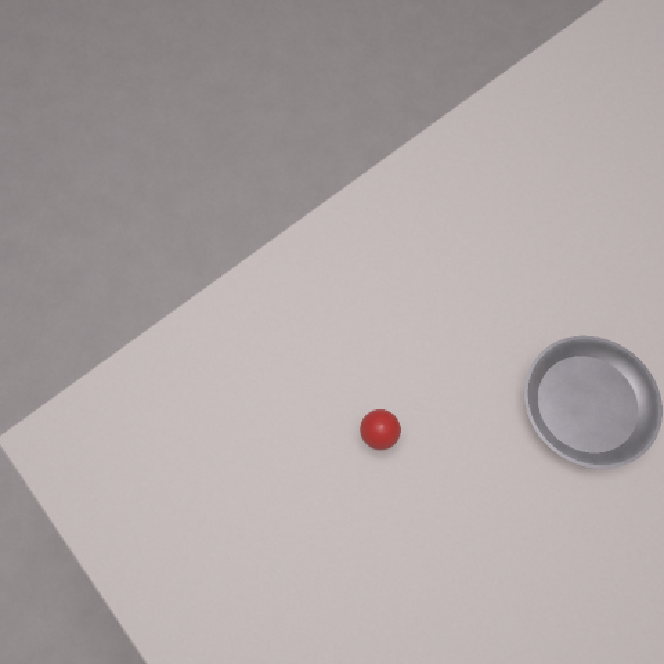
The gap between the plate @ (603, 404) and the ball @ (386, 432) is 138 millimeters.
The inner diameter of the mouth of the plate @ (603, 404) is 140 millimeters.
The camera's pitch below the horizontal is 70 degrees.
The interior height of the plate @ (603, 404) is 15 millimeters.
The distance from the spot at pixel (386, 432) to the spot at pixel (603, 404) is 250 millimeters.
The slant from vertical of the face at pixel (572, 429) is 90 degrees.
